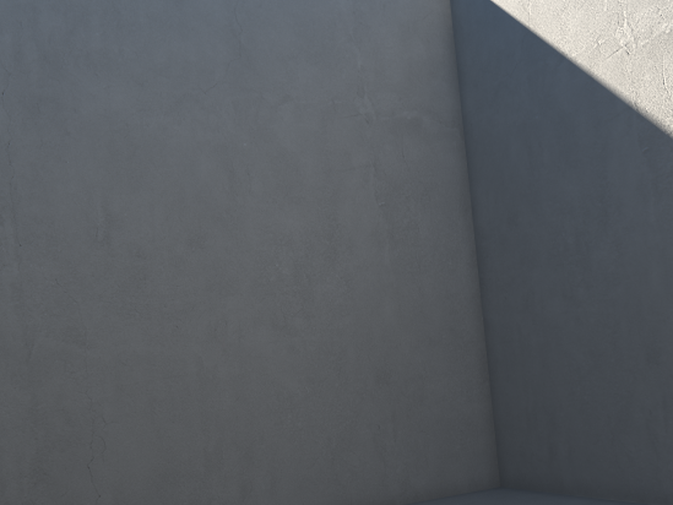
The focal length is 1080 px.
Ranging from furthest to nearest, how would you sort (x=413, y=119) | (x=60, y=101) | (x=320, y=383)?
(x=413, y=119) > (x=320, y=383) > (x=60, y=101)

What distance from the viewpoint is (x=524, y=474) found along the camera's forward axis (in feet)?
17.6

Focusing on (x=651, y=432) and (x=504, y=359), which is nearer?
(x=651, y=432)

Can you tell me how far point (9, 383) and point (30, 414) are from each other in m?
0.16

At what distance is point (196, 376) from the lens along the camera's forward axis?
4.92 metres

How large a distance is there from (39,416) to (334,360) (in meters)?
1.39

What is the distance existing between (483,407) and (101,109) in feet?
7.88

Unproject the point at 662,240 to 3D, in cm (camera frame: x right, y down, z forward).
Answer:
(135, -5, 442)

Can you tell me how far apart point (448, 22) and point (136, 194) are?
196 centimetres

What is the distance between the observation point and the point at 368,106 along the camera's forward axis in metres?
5.49

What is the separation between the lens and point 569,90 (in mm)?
4927

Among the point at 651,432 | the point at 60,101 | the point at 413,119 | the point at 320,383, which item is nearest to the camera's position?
the point at 651,432

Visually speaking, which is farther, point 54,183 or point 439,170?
point 439,170

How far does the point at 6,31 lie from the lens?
475 cm

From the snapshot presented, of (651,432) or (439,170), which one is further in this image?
(439,170)

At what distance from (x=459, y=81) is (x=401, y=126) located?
1.47 ft

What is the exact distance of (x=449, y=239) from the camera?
560cm

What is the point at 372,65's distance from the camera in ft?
18.1

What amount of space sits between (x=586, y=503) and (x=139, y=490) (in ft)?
6.50

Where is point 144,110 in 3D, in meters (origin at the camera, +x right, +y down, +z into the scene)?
(-0.86, -0.64, 4.97)

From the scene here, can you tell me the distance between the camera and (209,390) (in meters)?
4.94

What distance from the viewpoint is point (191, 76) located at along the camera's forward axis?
5.09 m

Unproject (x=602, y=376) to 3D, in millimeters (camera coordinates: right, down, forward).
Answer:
(1194, 558, 4795)
